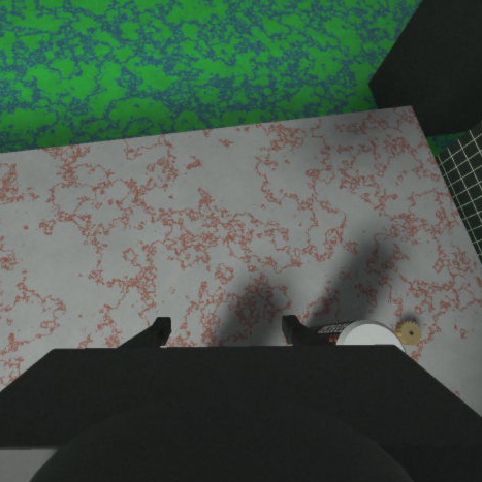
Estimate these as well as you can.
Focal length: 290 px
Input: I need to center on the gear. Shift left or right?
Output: Right, as far as I can tell.
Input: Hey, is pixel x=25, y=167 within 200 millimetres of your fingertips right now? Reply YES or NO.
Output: NO
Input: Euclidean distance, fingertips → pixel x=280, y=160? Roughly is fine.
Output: roughly 348 millimetres
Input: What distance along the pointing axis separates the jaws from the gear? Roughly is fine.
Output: It's 204 millimetres.
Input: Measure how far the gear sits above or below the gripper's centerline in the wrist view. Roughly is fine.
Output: It's 99 millimetres down.
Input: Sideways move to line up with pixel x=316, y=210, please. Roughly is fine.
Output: Should be 129 millimetres to the right.
